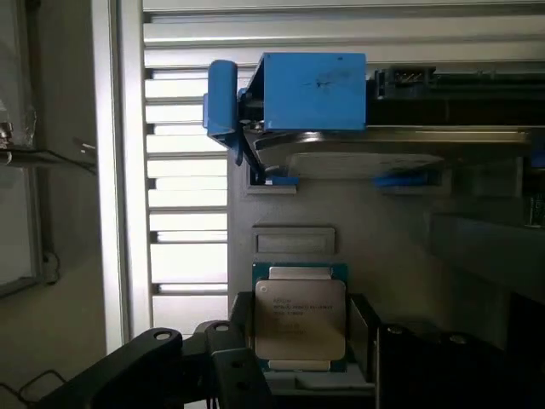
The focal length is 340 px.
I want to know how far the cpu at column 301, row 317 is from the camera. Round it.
I'd estimate 14 cm.

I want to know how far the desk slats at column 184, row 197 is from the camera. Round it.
I'd estimate 25 cm.

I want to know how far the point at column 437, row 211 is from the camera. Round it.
I'd estimate 24 cm.

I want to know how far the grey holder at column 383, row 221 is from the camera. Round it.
I'd estimate 24 cm.

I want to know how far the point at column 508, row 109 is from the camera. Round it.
I'd estimate 9 cm.

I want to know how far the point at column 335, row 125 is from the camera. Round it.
I'd estimate 8 cm.

